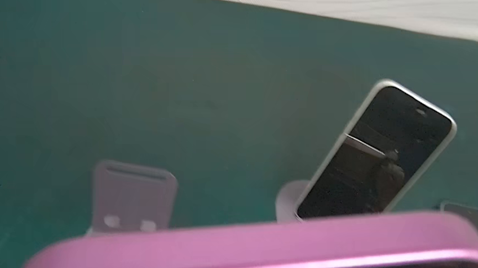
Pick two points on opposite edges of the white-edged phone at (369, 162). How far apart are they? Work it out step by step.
Real size ≈ 7.3 cm
Edge pixels: (336, 140), (407, 189)
Size in the image = √((407 − 336)² + (189 − 140)²) = 86 px
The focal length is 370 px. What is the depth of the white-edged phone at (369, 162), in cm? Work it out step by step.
Depth = focal length × real size / size in the image = 370 × 7.3 / 86 = 31.4 cm
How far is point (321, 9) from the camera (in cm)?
55.7
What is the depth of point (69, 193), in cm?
36.1
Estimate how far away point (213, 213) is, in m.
0.39
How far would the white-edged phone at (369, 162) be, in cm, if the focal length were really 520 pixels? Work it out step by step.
Depth = focal length × real size / size in the image = 520 × 7.3 / 86 = 44.1 cm
